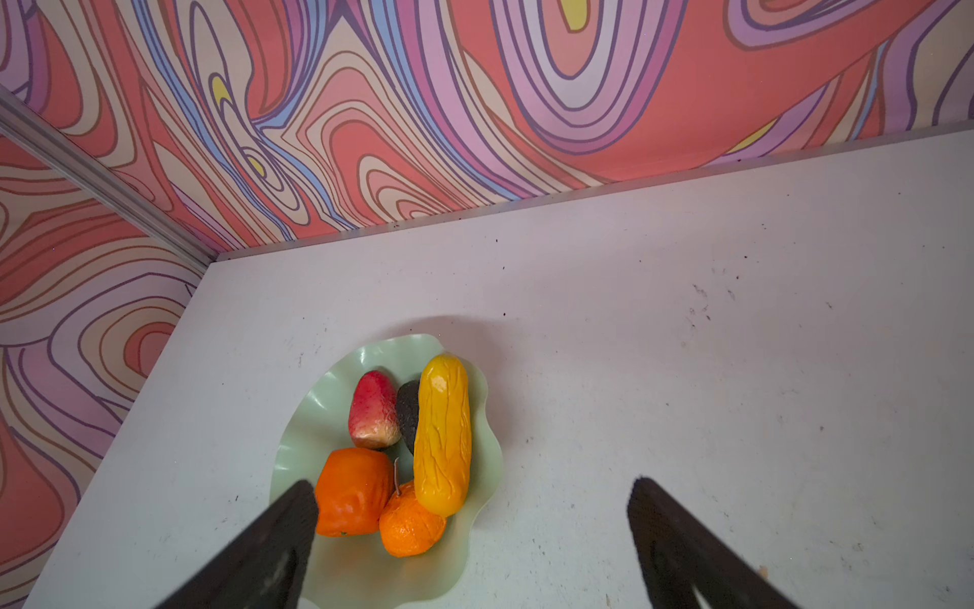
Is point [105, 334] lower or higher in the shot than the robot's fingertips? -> higher
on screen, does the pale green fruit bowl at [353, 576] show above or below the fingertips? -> below
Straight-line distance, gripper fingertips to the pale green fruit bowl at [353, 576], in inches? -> 10.5 inches
